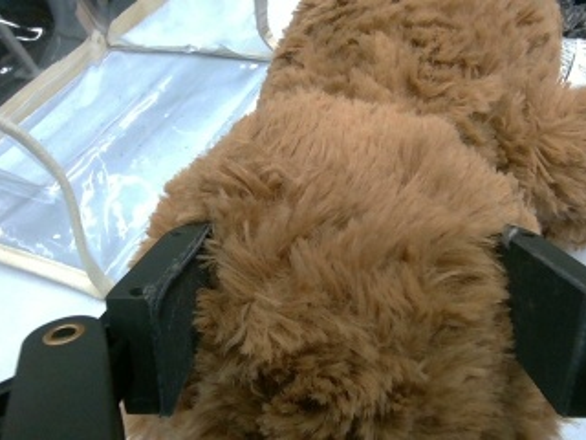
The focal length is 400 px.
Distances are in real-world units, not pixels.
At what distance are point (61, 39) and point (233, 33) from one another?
0.15 meters

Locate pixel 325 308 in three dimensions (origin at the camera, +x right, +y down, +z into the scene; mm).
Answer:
(6, 18, 78)

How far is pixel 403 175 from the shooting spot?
8.7 centimetres

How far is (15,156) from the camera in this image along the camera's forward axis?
0.33m

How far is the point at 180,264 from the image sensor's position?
7.5 centimetres

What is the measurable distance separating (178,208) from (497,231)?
0.238 feet

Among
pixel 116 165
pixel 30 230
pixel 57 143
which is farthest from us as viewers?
pixel 57 143

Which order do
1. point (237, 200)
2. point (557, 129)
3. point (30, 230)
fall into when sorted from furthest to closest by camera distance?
point (30, 230)
point (557, 129)
point (237, 200)

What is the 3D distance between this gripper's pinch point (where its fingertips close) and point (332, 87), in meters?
0.05

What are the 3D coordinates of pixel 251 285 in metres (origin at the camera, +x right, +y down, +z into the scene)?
(-0.008, 0.013, 0.082)

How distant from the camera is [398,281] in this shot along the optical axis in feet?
0.26

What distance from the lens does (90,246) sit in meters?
0.26

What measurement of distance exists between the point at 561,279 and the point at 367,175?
0.04 meters

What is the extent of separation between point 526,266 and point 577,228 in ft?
0.29

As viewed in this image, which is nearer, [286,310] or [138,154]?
[286,310]

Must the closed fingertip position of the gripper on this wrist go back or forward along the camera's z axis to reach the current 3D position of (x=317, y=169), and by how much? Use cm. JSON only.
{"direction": "back", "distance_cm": 2.5}

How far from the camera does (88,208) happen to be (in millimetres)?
279

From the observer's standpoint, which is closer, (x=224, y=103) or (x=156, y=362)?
(x=156, y=362)

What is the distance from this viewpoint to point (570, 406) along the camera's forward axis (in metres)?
0.07

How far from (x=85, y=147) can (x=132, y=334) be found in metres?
0.30

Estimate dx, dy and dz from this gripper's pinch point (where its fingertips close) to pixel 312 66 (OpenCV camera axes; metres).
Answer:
(-0.008, -0.060, 0.022)

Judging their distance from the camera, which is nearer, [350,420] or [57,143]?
[350,420]

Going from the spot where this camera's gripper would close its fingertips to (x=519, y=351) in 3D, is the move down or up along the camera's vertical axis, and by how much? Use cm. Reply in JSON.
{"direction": "down", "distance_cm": 1.9}

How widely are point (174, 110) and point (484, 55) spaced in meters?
0.26

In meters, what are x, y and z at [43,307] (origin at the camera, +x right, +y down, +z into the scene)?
(-0.144, 0.050, 0.235)

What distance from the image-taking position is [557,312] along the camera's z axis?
6.8cm

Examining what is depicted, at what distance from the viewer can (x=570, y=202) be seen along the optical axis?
0.12 meters
